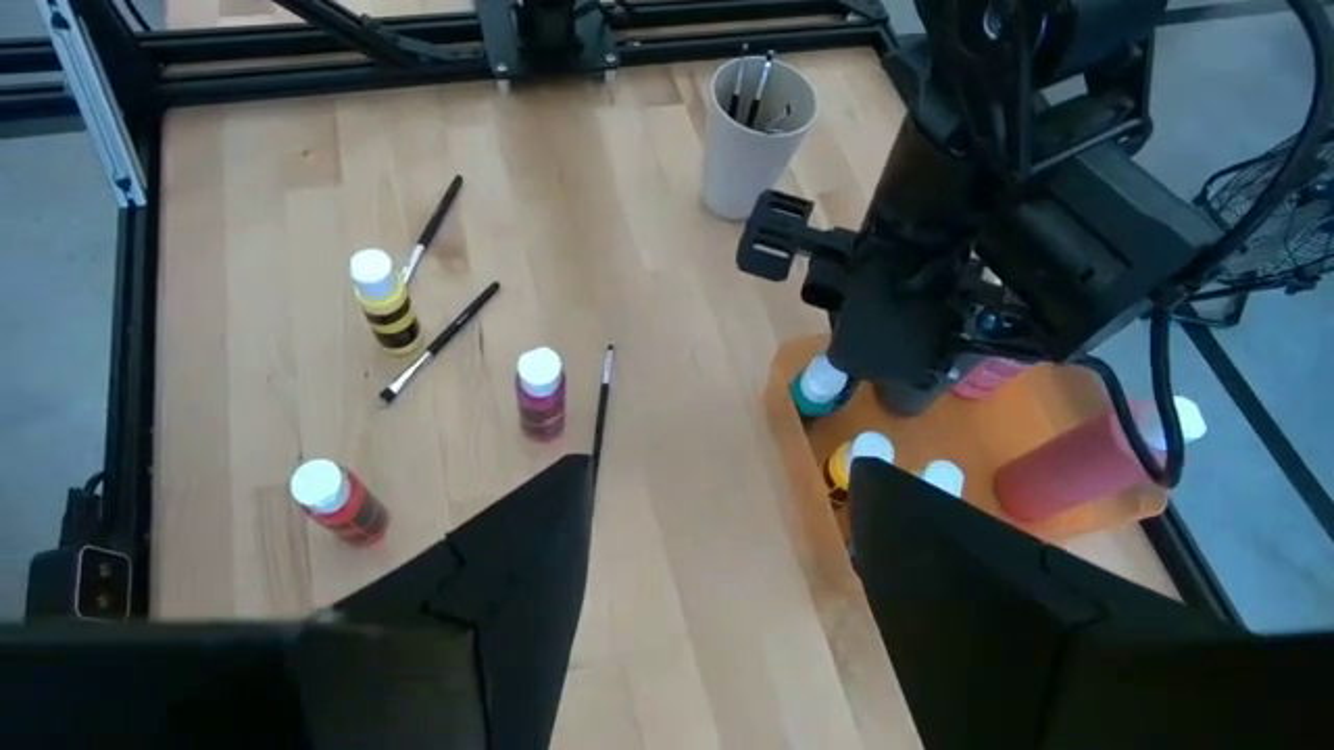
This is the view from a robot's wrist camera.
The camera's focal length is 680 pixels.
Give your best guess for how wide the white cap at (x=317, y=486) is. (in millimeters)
~33 mm.

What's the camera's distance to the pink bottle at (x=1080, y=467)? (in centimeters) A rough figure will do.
~45 cm.

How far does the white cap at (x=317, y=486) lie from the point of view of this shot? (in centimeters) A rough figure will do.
~38 cm.

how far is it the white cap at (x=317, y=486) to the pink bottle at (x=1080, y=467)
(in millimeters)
~479 mm.

